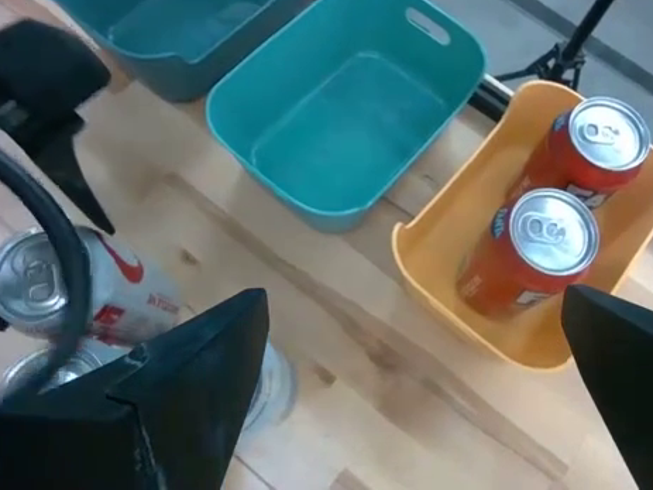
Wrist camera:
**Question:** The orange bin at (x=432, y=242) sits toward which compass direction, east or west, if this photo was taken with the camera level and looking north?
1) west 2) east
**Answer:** 2) east

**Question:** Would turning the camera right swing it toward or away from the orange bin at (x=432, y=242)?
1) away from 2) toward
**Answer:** 2) toward

